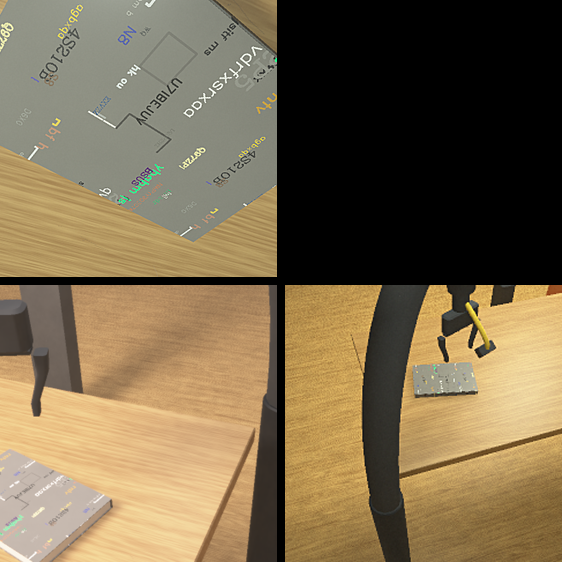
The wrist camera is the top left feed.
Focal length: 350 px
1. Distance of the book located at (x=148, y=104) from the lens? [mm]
208
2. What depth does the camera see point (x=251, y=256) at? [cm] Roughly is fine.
34
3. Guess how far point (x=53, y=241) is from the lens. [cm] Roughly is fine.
31
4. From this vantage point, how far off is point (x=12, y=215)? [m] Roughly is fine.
0.28
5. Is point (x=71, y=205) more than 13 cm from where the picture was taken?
Yes
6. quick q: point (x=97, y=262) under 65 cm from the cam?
Yes
